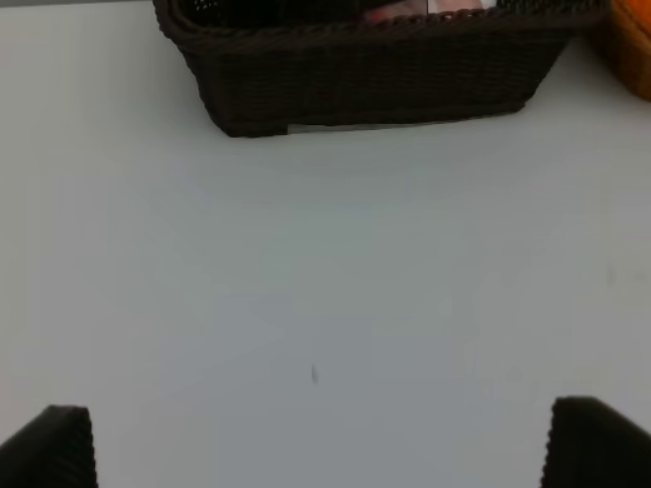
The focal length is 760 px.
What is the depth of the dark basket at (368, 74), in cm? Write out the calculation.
Real size ~ 25.9 cm
Edge pixels: (165, 36), (571, 36)
Size in pixels = 571 - 165 = 406 px
Distance from the camera = focal length * real size / size in pixels = 760 * 25.9 / 406 = 48.5 cm
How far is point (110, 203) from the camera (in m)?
0.506
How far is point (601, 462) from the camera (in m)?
0.100
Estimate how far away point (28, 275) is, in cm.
46.5
